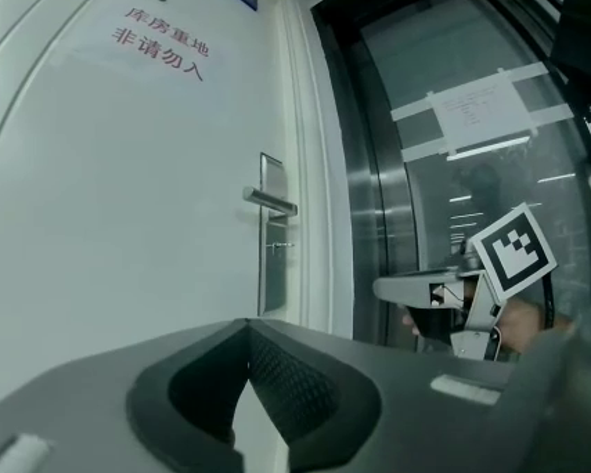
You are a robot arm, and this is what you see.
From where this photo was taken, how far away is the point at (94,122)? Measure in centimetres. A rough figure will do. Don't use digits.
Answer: Seventeen centimetres.
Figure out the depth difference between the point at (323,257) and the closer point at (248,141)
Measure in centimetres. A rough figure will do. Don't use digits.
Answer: Nine centimetres.
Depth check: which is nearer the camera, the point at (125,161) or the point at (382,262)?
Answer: The point at (125,161).
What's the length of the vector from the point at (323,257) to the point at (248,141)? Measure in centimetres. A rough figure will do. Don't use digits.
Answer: Thirty centimetres.
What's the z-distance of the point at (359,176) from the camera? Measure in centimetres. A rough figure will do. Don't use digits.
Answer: Sixty-nine centimetres.
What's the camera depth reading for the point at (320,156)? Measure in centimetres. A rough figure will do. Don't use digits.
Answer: Fifty-two centimetres.
